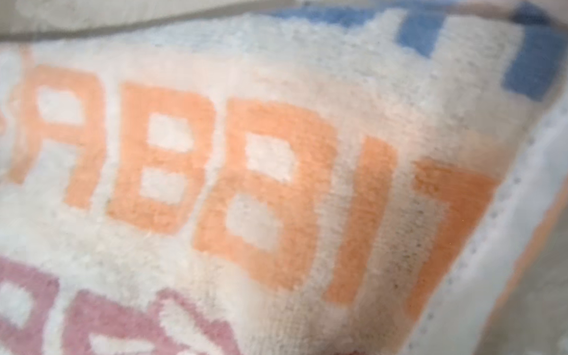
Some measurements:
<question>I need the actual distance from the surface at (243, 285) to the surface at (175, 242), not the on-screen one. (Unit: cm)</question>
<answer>2.6</answer>
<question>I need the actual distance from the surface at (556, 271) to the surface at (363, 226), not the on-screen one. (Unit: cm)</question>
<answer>5.4</answer>
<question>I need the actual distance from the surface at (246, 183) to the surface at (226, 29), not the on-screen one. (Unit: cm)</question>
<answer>4.5</answer>
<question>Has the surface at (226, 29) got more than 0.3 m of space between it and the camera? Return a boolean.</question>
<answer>False</answer>
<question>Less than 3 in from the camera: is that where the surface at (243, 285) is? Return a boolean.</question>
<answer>False</answer>
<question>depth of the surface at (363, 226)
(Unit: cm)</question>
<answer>9.8</answer>
